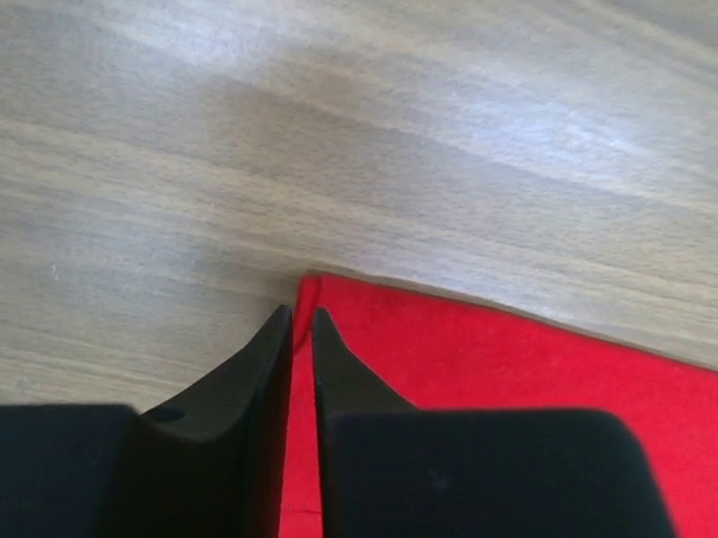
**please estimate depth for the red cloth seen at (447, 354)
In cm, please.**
Roughly 19 centimeters.

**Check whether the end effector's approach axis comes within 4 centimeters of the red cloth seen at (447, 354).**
no

